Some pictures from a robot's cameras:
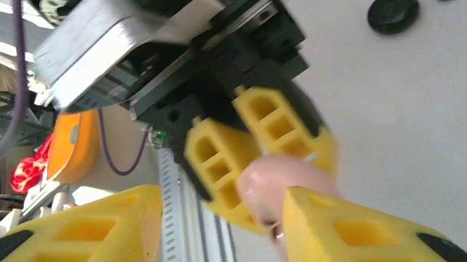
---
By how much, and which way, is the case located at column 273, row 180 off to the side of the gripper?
Right 0.019m.
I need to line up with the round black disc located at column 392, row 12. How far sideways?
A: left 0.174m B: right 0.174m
B
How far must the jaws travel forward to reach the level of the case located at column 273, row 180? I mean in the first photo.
0.016m.
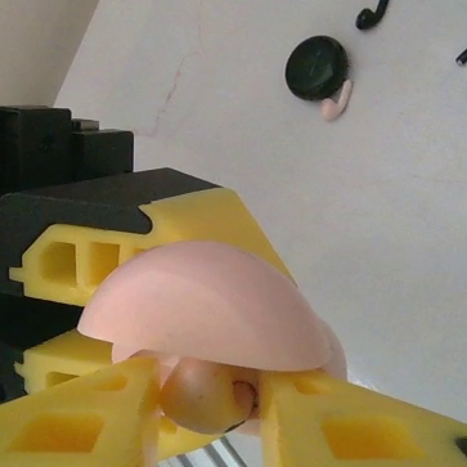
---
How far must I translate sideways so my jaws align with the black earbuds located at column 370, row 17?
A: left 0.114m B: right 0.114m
B
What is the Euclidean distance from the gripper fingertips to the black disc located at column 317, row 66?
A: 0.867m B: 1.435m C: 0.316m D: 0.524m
C
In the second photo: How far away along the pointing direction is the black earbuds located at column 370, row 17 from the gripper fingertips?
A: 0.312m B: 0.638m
A
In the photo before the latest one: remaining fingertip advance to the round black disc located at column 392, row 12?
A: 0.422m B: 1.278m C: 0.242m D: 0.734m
C
